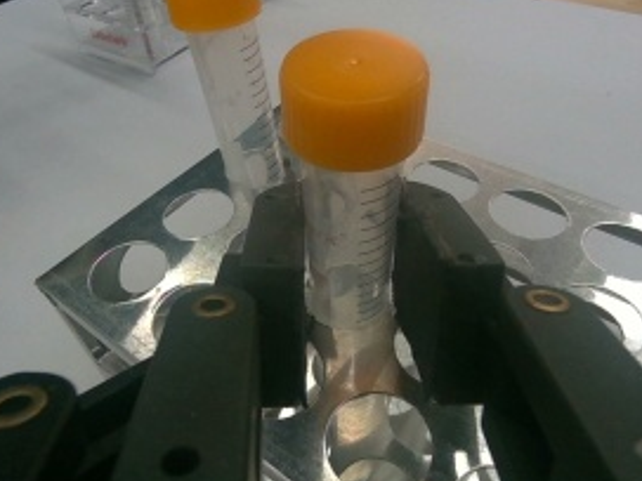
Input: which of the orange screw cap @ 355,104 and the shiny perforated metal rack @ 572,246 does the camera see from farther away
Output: The shiny perforated metal rack
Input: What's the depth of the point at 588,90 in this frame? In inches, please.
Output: Approximately 11.8 inches
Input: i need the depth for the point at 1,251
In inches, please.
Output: Approximately 9.1 inches
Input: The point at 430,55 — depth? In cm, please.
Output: Approximately 33.9 centimetres
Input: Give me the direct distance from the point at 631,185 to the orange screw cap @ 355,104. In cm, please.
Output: Approximately 22.6 centimetres
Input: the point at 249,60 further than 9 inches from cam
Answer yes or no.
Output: No
